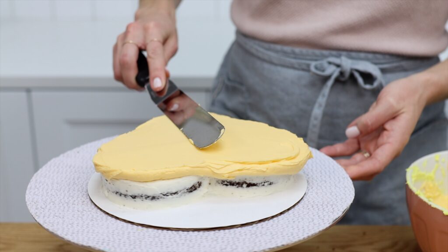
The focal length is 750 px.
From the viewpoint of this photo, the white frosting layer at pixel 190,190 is 84.7 cm away.
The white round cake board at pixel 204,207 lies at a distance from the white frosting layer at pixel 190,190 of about 2.6 cm.
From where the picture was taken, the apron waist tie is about 110.2 cm away.
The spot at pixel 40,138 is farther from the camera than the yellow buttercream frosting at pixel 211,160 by 65.6 cm.
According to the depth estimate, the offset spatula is 95.9 cm from the camera.
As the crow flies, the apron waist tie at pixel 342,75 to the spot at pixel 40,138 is 67.8 cm.
